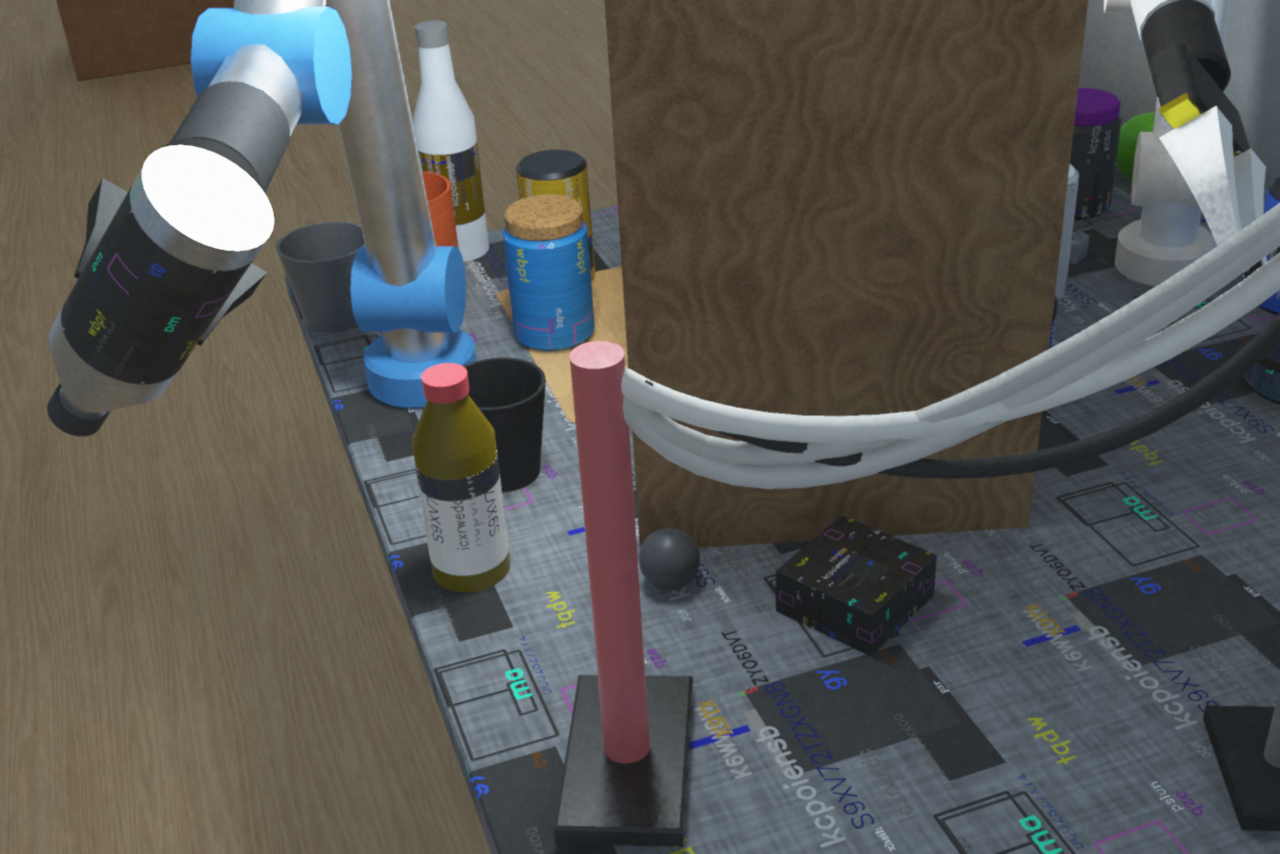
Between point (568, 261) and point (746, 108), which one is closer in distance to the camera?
point (746, 108)

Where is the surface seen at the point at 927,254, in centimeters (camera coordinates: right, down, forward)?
(18.4, -11.0, 94.8)

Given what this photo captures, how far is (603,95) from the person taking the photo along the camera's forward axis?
3676mm

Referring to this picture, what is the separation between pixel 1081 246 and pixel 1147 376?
216 mm

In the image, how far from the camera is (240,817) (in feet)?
5.64

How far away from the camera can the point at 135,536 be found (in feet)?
7.22

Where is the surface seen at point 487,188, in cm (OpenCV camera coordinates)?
(-33.2, -52.0, 322.5)

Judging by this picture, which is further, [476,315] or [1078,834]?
[476,315]

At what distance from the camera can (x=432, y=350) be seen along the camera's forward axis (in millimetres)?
1244

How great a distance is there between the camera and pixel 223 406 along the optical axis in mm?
2505

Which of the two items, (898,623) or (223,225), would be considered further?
(898,623)

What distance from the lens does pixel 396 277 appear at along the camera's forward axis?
1197 mm

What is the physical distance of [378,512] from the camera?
1126 millimetres

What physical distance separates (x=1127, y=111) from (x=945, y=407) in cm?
104.5

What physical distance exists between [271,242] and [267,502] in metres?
0.95

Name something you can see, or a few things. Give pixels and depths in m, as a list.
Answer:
- bottle (449,137): 1.413 m

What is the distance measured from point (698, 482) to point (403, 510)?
0.786 ft

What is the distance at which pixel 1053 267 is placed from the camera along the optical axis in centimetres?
95.6
